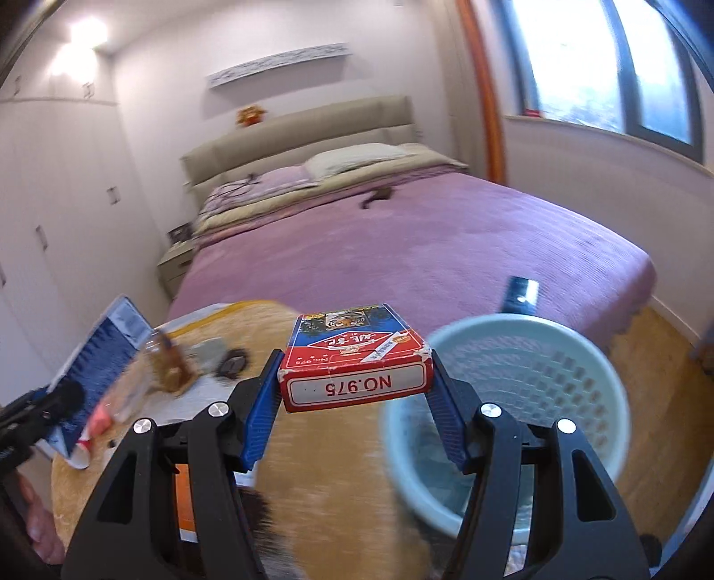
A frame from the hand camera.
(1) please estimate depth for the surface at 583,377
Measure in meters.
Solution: Roughly 0.237 m
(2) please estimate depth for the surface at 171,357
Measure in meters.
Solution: Roughly 0.282 m
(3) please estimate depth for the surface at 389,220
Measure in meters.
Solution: Roughly 1.112 m
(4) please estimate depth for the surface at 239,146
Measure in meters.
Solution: Roughly 1.711 m
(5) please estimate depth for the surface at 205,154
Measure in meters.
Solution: Roughly 1.655 m
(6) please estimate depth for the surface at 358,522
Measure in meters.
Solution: Roughly 0.151 m
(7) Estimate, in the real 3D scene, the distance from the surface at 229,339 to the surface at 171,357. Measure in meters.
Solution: Roughly 0.088 m
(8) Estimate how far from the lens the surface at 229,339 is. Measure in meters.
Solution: Roughly 0.344 m
